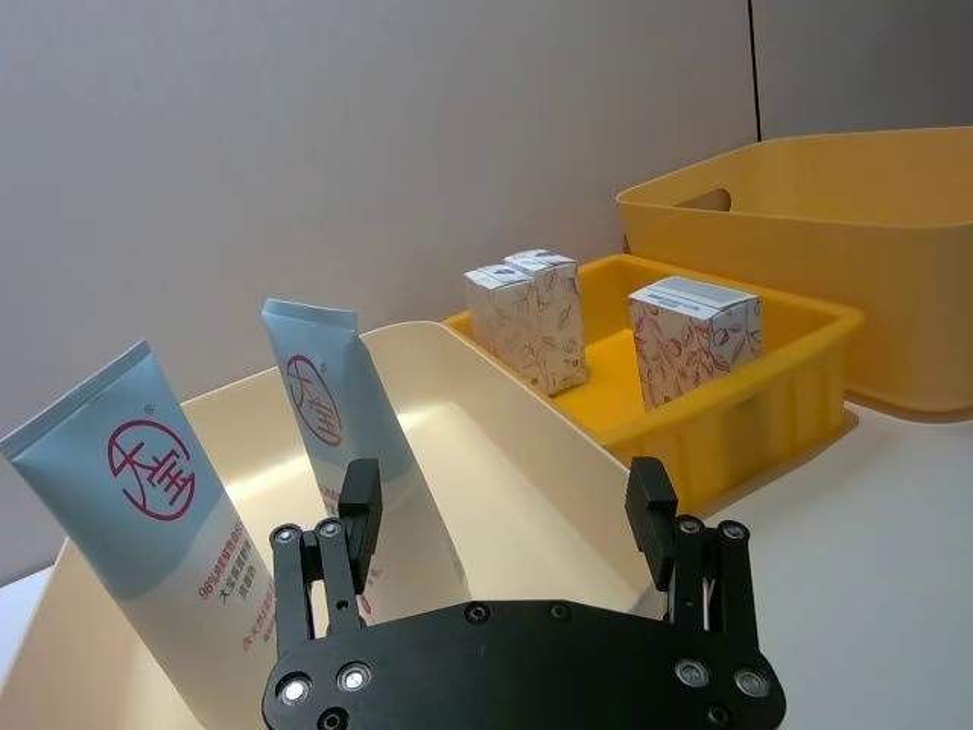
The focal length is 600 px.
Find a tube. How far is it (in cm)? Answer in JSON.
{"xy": [113, 457], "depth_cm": 19.7}
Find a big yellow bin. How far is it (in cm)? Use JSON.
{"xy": [903, 239], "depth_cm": 29.6}
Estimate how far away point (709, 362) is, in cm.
30.0
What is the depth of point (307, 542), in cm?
15.3
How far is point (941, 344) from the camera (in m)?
0.311
